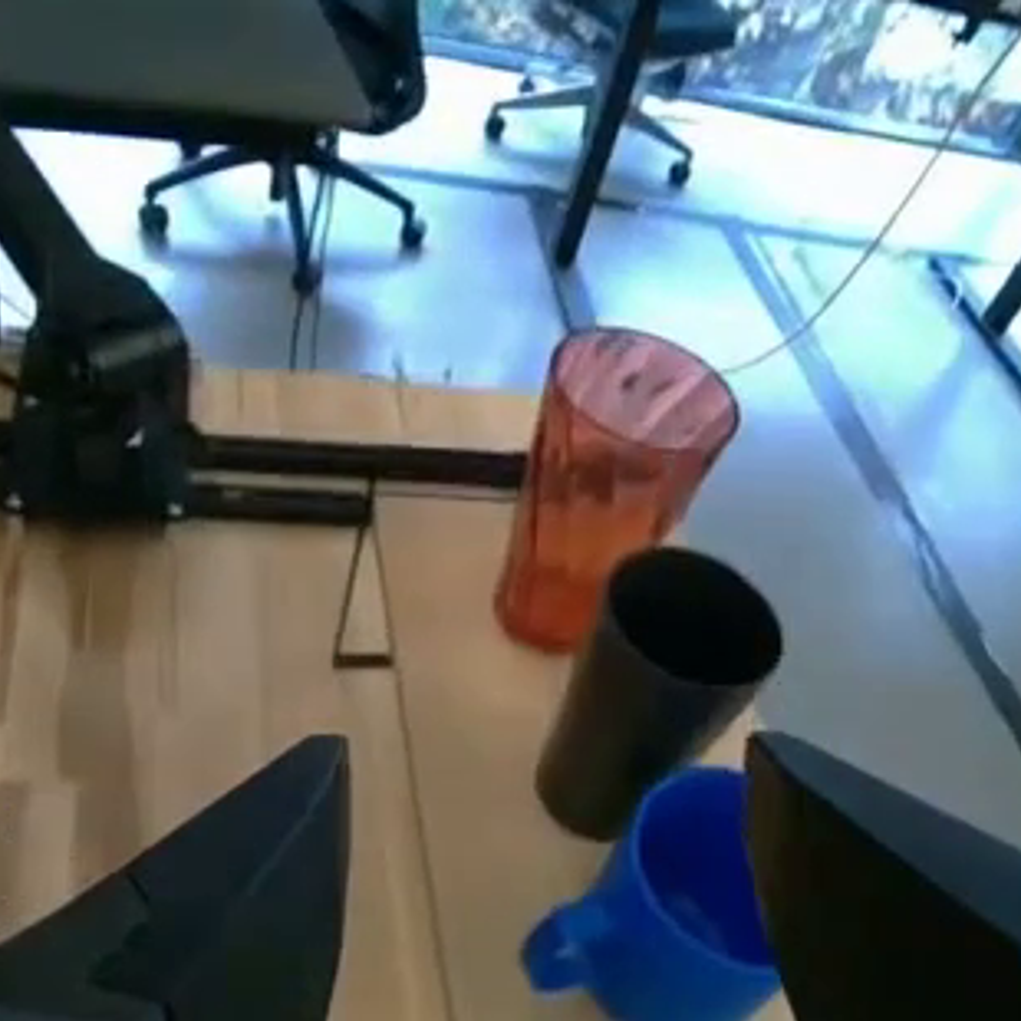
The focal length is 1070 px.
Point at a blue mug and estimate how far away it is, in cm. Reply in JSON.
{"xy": [653, 940], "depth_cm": 39.4}
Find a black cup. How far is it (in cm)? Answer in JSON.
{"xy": [660, 726], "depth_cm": 43.8}
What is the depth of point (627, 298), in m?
3.037
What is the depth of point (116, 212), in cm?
271.5
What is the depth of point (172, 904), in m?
0.070
